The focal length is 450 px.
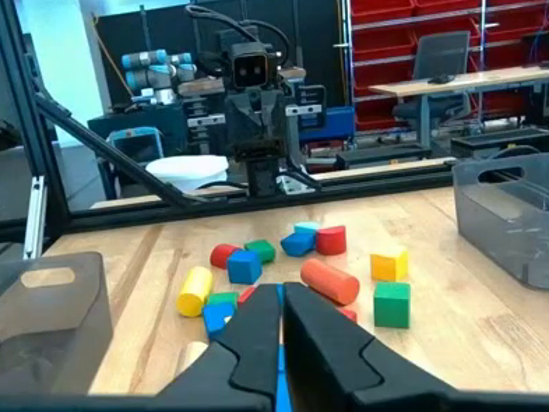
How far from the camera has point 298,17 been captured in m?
3.796

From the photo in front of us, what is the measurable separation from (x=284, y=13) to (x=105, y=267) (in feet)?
11.916

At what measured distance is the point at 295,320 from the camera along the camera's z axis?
84 millimetres

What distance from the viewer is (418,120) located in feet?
10.668

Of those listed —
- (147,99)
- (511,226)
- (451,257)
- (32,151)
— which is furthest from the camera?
(147,99)

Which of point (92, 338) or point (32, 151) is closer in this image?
point (92, 338)

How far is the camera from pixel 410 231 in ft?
2.000

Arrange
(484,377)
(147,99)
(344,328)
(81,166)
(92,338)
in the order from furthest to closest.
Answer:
(81,166) > (147,99) > (92,338) > (484,377) > (344,328)

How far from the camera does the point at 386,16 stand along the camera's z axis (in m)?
3.707

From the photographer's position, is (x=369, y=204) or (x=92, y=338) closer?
(x=92, y=338)

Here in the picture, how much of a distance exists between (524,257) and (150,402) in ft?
1.578

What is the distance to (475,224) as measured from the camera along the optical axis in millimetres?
538

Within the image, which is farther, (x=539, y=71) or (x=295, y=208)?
(x=539, y=71)

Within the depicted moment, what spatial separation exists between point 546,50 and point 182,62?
2802 mm

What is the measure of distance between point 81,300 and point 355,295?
0.283 m

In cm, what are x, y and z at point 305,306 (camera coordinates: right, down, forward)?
(0.6, 2.0, 8.9)

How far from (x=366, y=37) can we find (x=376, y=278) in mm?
3616

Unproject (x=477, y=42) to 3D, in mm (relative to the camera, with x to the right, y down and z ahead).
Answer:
(1564, -1269, 3696)

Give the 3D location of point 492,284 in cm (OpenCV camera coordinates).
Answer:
(21.5, 7.8, 46.4)

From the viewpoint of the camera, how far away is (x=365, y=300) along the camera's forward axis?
457 mm

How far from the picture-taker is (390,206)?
2.334 feet

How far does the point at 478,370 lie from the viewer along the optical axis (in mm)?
348

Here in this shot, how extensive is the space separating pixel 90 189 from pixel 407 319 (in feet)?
9.700
